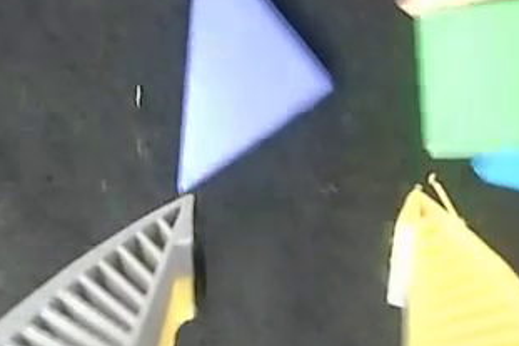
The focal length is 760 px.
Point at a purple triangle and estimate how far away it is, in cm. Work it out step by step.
Location: (236, 62)
Edge pixels: (185, 56), (323, 66)
Apparent size = sqrt((323 - 185)^2 + (66 - 56)^2) = 138 px
Physical size ≈ 3.3 cm
Distance from the camera = focal length * physical size / apparent size = 760 * 3.3 / 138 = 18.2 cm
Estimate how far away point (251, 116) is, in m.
0.185
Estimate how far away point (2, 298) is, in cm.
21.2
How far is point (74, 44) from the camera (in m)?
0.177
